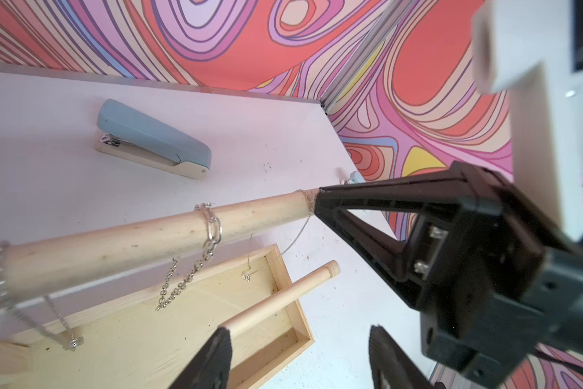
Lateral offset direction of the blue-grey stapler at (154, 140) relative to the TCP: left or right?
left
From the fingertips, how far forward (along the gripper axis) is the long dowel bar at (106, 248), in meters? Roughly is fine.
roughly 0.01 m
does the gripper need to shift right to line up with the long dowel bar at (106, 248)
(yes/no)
no
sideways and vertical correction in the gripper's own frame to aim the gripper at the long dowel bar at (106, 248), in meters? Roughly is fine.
left by 0.07 m / up by 0.04 m
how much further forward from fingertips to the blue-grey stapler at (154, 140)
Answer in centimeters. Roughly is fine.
roughly 27 cm
